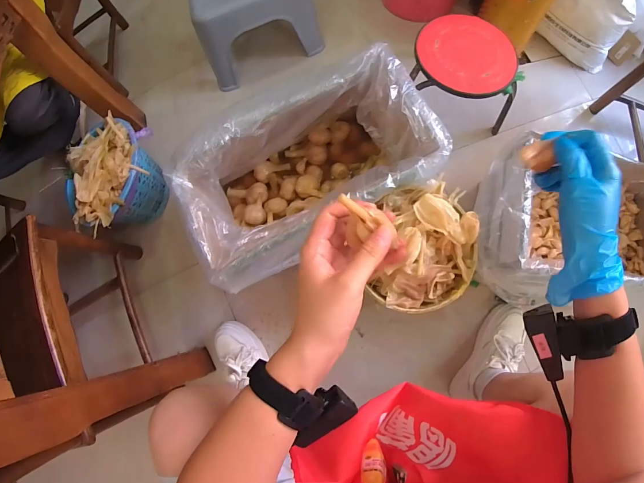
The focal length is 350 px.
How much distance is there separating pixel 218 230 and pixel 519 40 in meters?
0.808

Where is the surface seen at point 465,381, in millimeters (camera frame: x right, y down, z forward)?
(292, 306, 667)

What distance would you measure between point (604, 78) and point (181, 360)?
4.571 feet

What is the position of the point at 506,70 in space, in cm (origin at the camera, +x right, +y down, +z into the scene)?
(36.3, -35.9, 59.1)

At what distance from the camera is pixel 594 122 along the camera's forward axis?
0.809 m

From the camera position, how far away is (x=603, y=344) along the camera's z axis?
0.663 feet

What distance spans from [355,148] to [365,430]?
59.0 cm

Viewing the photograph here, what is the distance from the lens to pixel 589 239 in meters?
0.209

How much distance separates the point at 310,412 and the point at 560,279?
0.769 ft

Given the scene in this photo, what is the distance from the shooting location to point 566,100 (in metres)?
0.768

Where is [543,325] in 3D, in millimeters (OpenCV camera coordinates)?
(188, 77, 256)

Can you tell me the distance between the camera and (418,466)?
15.75 inches

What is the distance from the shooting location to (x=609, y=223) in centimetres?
20.7

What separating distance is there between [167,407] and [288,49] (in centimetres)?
92.4

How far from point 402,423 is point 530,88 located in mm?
906

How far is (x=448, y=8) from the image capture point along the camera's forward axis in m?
0.804

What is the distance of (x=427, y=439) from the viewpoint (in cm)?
44.6

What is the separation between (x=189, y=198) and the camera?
1.839ft
